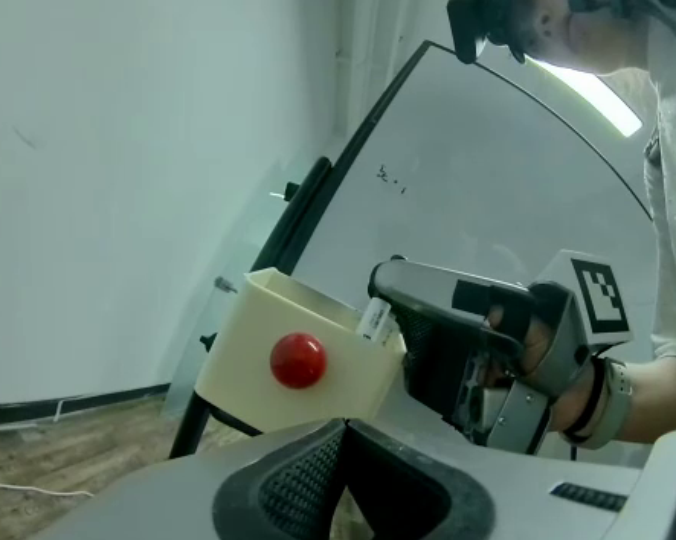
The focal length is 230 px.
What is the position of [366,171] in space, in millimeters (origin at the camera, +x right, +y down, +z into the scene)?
(39, -136, 309)

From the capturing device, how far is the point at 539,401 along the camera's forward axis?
3.78 inches

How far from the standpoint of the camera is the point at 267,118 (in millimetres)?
1739

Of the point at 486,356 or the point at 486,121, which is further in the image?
the point at 486,121

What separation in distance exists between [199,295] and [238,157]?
1.135 m

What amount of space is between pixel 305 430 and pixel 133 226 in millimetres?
1528

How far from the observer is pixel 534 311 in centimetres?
10.8

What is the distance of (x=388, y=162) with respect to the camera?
31.8 cm

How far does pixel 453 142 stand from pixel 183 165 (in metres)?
1.511

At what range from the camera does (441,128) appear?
13.95 inches

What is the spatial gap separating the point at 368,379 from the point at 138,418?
6.439 ft

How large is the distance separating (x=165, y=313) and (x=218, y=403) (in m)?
1.804

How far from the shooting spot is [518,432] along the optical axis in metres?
0.093

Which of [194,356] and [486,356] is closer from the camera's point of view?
[486,356]

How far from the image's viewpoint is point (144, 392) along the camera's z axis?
133.8 cm

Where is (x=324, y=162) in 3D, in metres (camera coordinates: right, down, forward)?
(-0.018, -0.143, 0.298)

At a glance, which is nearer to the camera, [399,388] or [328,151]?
[399,388]

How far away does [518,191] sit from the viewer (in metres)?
0.332

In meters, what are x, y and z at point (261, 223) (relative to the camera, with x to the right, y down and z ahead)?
(-0.725, -0.457, 2.168)

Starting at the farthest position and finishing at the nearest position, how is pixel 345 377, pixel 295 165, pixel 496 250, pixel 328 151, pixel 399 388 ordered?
1. pixel 328 151
2. pixel 295 165
3. pixel 496 250
4. pixel 399 388
5. pixel 345 377

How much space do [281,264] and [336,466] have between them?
0.696 feet

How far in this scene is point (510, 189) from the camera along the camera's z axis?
33.0 cm

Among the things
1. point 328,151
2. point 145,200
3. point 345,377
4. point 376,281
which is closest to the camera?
point 345,377
